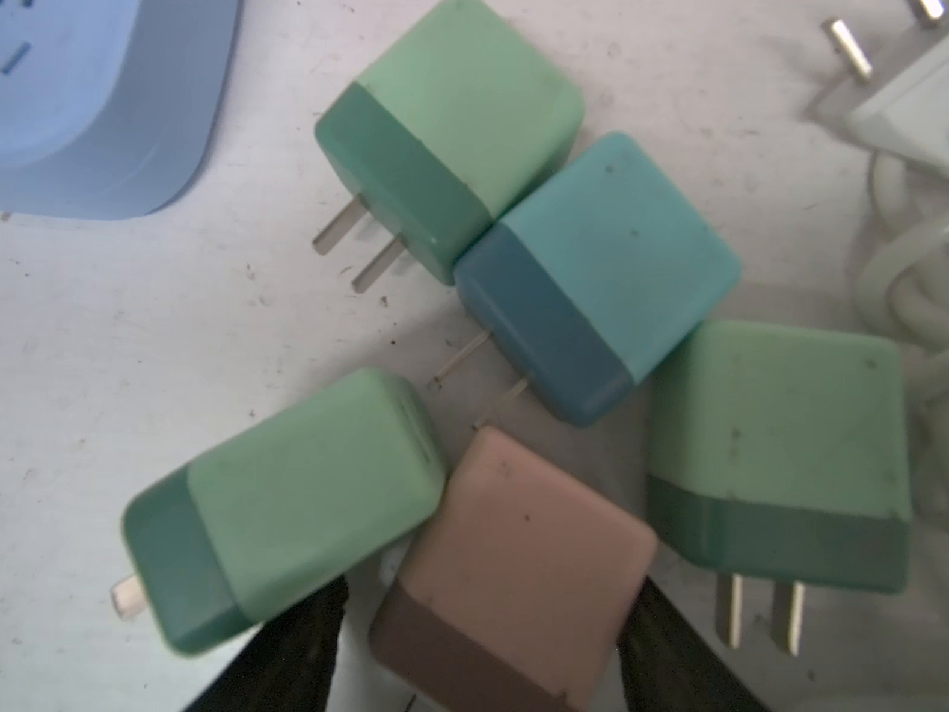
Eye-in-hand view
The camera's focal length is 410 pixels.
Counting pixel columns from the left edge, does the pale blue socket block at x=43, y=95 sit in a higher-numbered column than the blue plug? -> No.
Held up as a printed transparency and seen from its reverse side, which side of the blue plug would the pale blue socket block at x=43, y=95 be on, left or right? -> Right.
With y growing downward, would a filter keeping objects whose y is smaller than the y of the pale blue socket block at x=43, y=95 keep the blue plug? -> No.
